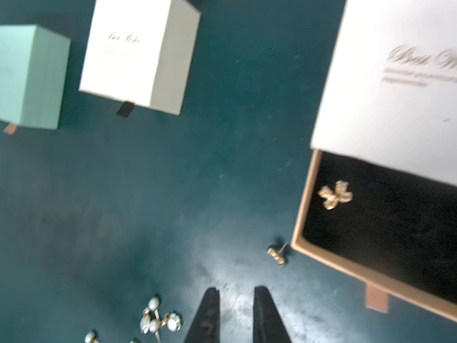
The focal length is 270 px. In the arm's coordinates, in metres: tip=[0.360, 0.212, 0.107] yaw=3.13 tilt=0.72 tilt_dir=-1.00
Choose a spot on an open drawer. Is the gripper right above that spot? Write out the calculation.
Open drawer: pixel (424, 293)
Spot straight below the gripper: (297, 250)
Error right in the image ≈ 0.065 m
Error up in the image ≈ -0.008 m
Image right, in the arm's axes = (cos(yaw), sin(yaw)) = (cos(3.13), sin(3.13)) = (-1.000, 0.012)
Image up, in the arm's axes = (-sin(yaw), cos(yaw)) = (-0.012, -1.000)
Move = error right × image right + error up × image up = 0.065 × (-1.000, 0.012) + (-0.008) × (-0.012, -1.000) = (-0.065, 0.009) m
Goal = tip + move = (0.360, 0.212) + (-0.065, 0.009) = (0.295, 0.221) m
Distance to move = √((-0.065)² + 0.009²) = 0.066 m
Lined up (within 0.02 m)? 0.066 ≥ 0.02, so no
